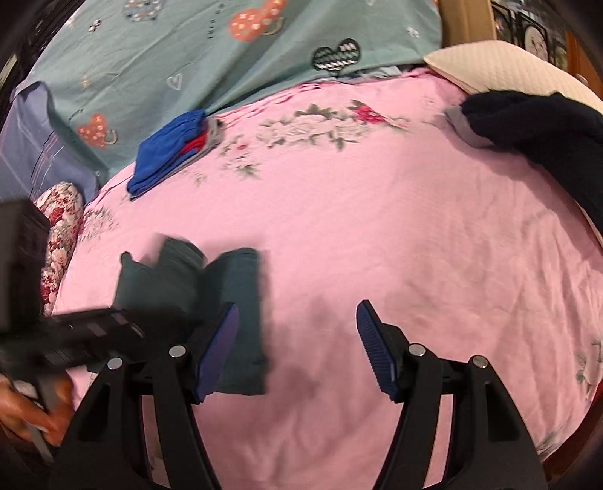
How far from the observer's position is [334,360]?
16.3cm

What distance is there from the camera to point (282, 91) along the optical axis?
1.594ft

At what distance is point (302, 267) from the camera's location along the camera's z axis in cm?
22.2

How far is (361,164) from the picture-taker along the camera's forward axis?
0.292 m

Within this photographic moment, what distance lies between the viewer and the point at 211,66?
16.37 inches

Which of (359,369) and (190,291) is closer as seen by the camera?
(359,369)

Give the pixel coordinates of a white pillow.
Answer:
[508,64]

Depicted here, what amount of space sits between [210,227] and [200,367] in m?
0.261

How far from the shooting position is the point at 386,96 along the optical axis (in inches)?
16.33

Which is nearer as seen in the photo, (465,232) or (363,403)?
(363,403)

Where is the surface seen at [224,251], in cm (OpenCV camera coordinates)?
(-8.9, 0.5, 26.8)

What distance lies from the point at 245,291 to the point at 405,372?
0.172 meters

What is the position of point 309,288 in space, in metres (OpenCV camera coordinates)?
(0.009, 0.036, 0.207)

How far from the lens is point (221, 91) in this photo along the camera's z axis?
47.8cm

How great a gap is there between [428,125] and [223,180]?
0.391 m

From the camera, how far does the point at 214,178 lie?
1.237 ft

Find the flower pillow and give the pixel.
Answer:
(60, 241)

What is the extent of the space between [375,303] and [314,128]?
32.9 centimetres

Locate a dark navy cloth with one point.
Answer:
[546,132]

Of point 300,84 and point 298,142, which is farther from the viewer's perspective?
point 300,84

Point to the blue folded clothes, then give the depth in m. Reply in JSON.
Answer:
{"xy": [169, 154], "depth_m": 0.406}
